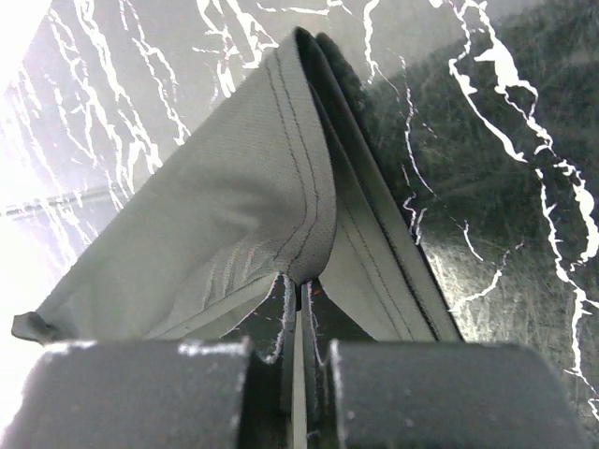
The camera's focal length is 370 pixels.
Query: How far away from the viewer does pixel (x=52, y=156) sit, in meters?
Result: 0.341 m.
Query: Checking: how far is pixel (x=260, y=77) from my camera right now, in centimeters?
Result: 16.8 cm.
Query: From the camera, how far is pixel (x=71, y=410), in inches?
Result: Roughly 1.2 in from the viewpoint.
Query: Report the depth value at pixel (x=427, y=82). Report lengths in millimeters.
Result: 139 mm from the camera.
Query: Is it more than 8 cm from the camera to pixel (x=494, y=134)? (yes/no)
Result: yes
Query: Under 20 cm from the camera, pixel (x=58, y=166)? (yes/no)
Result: no
